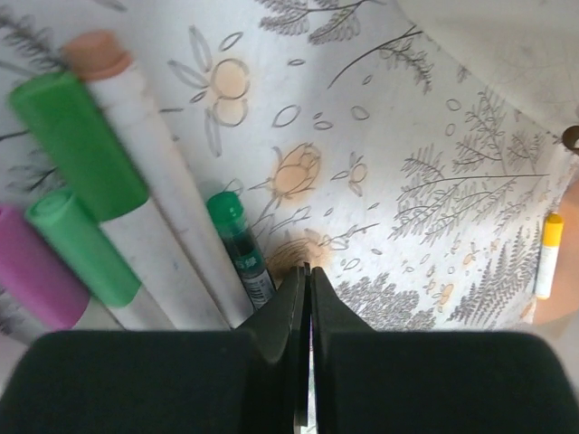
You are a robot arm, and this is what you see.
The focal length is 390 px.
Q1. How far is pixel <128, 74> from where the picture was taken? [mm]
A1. I'd say 82mm.

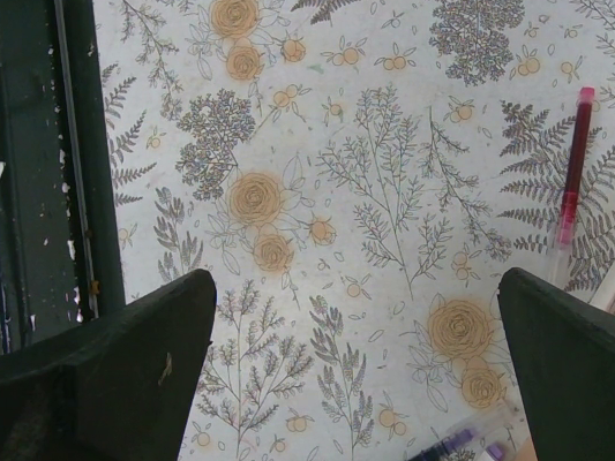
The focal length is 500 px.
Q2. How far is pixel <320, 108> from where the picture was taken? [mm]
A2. I'd say 369mm.

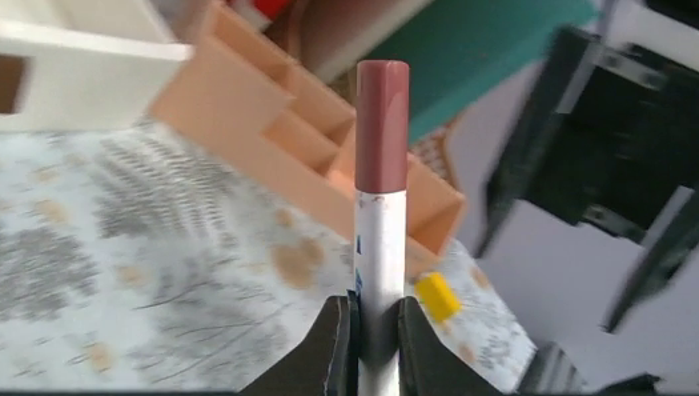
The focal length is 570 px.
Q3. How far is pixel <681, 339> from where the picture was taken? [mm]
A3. I'd say 763mm.

